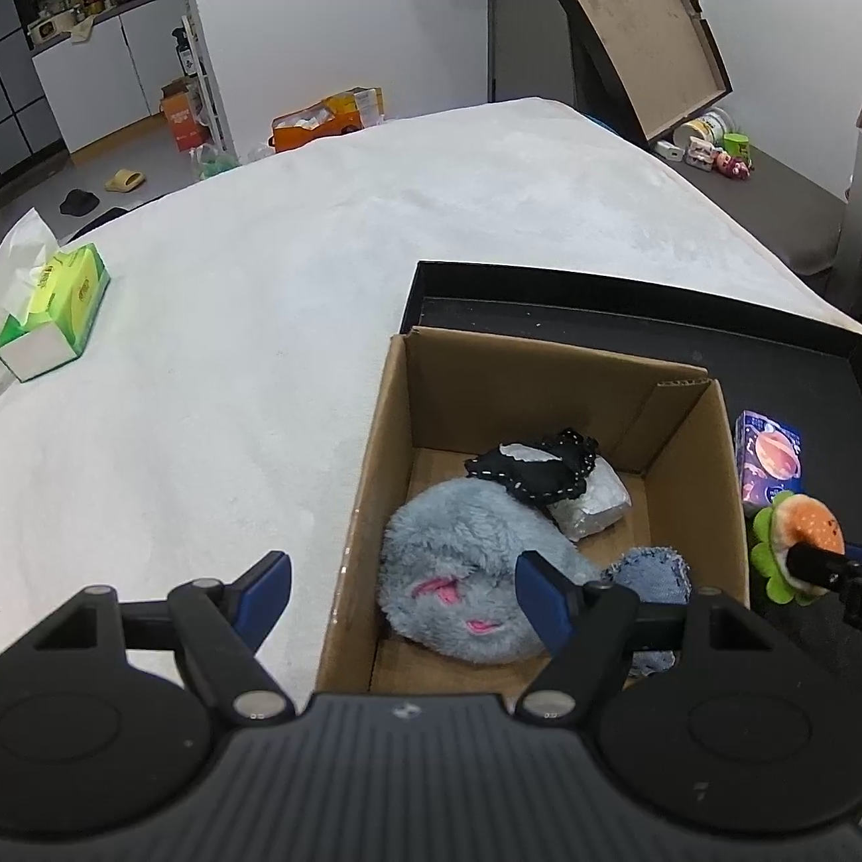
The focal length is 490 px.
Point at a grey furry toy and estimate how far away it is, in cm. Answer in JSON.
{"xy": [453, 546], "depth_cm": 19.3}
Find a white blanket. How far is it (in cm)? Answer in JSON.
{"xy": [203, 438], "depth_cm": 32.4}
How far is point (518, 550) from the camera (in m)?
0.186
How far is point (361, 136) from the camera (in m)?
0.566
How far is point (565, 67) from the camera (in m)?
1.042
